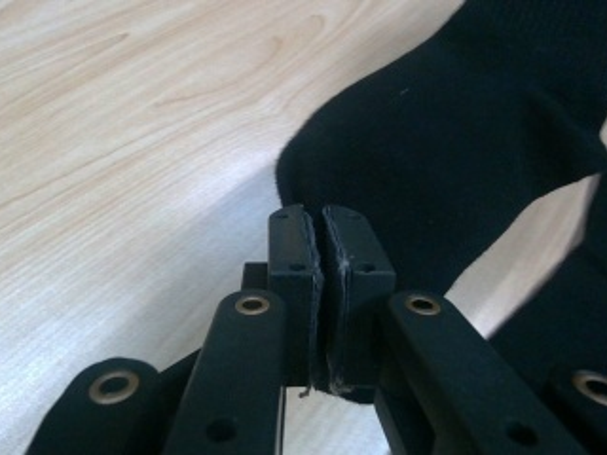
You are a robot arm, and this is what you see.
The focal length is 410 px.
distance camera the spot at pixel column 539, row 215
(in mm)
About 237mm
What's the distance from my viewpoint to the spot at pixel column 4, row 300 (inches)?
About 6.2in
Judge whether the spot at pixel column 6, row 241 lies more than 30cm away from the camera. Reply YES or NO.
NO
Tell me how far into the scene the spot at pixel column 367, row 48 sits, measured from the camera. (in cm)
About 28.4cm
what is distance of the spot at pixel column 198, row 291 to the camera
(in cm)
About 17.7cm
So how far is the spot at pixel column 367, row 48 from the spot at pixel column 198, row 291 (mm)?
About 204mm
